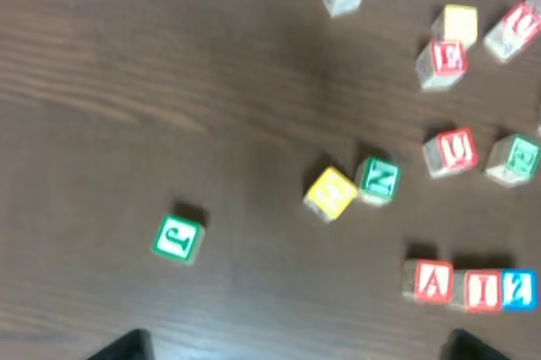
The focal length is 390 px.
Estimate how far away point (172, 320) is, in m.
0.315
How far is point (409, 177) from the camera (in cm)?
34.8
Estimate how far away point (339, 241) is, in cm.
33.5
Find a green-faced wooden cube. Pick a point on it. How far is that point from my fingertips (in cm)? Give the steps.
Where the fingertips would meet: at (290, 351), depth ≈ 9.5 cm
Green-faced wooden cube: at (181, 233), depth ≈ 29.3 cm
Ahead = object depth - fingertip depth = 29.3 - 9.5 = 19.8 cm
Right of the fingertips ≈ -8.4 cm
Down from the fingertips ≈ -2.0 cm
Distance = √(ahead² + right² + down²) = √(19.8² + (-8.4)² + (-2.0)²) = 21.6 cm
